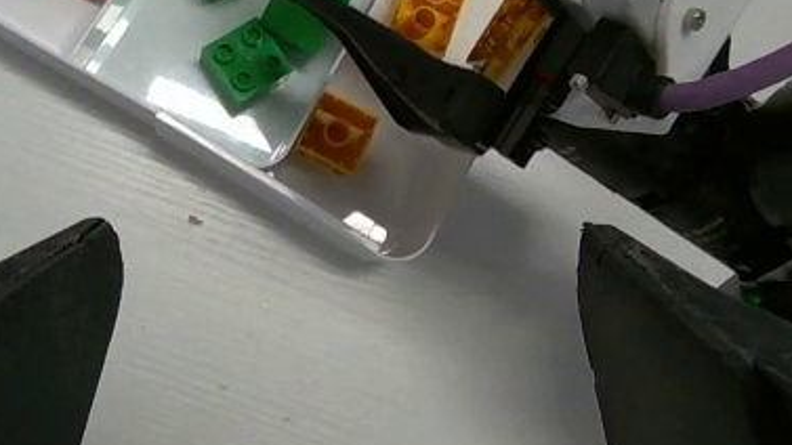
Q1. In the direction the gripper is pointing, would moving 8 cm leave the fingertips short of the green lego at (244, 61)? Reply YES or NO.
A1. YES

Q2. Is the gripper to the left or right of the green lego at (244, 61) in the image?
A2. right

